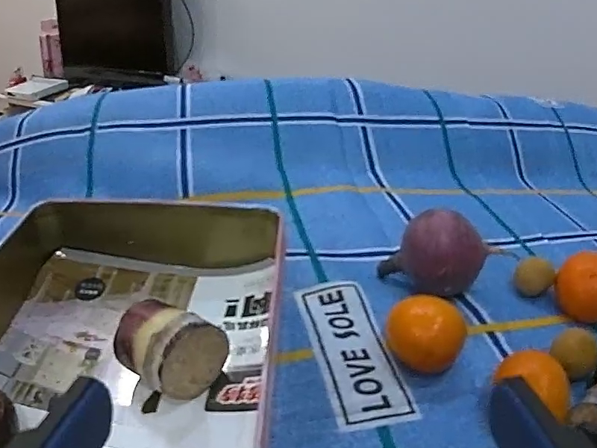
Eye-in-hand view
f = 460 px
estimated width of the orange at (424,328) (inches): 1.5
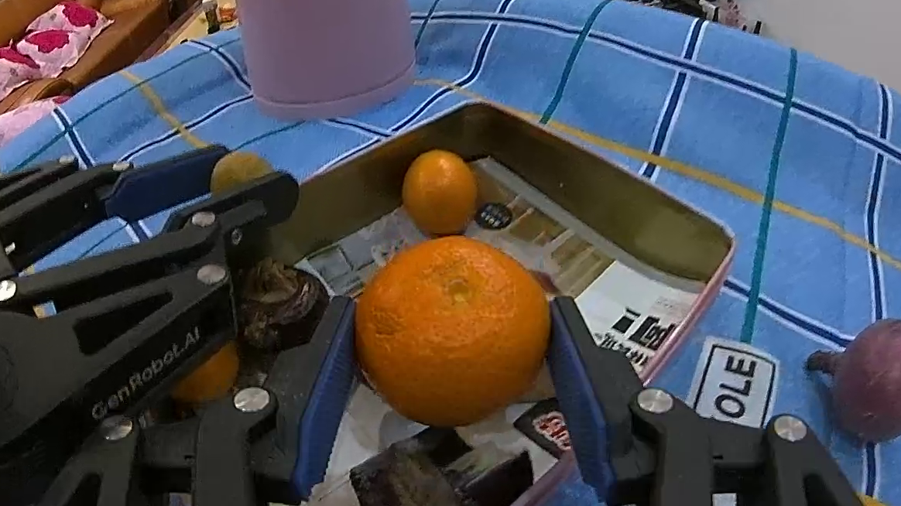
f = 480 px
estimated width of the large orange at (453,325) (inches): 1.7
